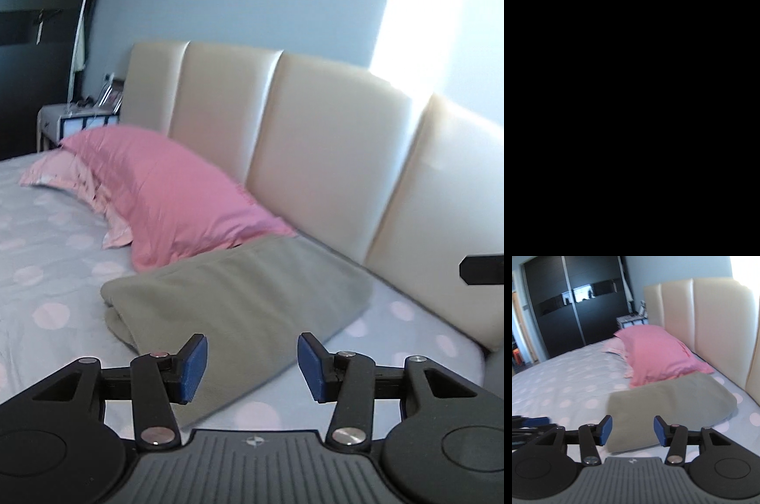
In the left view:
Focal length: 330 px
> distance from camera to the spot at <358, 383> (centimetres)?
8.3 cm
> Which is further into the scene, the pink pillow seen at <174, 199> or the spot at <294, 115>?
the spot at <294, 115>
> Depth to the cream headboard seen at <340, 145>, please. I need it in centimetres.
82.6 cm
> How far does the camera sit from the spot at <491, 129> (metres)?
0.552 m
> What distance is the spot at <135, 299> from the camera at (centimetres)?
50.1 cm
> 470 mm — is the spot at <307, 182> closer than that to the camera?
nope
